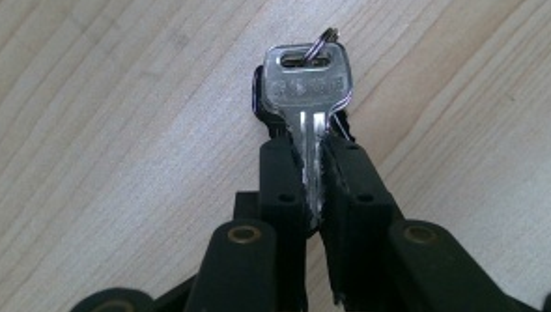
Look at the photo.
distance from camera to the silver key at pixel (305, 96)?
~110 mm.

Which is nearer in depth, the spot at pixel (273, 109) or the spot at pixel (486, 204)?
The spot at pixel (273, 109).

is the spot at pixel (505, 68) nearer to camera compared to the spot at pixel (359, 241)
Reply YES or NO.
NO.

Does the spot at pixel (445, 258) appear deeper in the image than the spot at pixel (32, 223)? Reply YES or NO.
NO.

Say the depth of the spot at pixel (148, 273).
~143 mm.

